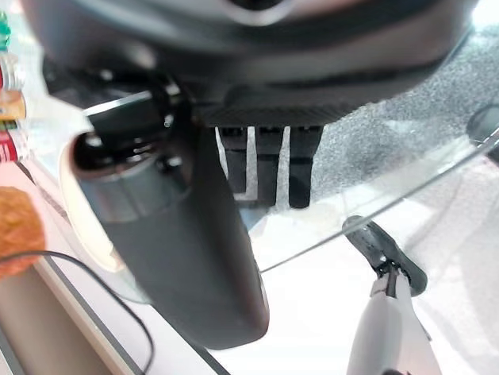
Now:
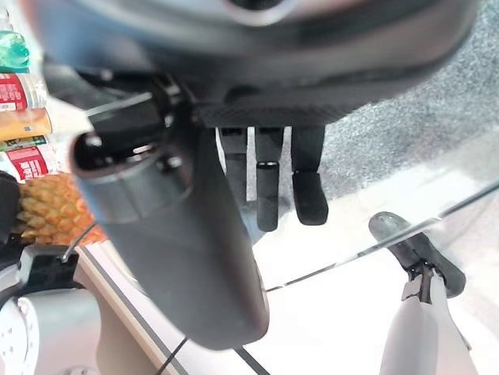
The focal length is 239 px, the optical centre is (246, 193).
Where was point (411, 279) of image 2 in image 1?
[379, 277]
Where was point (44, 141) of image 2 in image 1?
[16, 126]
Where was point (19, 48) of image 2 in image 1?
[0, 26]
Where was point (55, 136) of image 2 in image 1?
[29, 121]
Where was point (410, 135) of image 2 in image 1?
[381, 145]
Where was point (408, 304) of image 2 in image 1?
[376, 299]
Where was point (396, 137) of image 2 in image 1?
[368, 146]
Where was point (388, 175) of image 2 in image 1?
[360, 181]
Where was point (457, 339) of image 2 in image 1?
[422, 329]
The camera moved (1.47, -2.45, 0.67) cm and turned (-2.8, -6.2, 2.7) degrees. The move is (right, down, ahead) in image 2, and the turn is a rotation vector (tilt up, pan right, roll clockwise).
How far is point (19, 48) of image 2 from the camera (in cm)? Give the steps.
In image 1: (0, 26)
Lens distortion: too large to triangulate
Depth ≈ 39.2 cm
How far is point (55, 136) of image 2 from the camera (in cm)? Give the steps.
In image 1: (29, 121)
Lens distortion: small
With the camera's turn undone = (29, 121) rotated by (2.8, 6.2, -2.7) degrees = (66, 124)
Shift in y = 124 - 136 = -12 px
Pixels from centre = 124 - 193 = -69 px
Depth = (focal length · move down - pixels from centre · move ahead) / shift = (239 · (-2.45) - (-69) · 0.67) / (-12) = (-585.55 - (-46.23)) / (-12) = -539.32 / (-12) = 44.9 cm
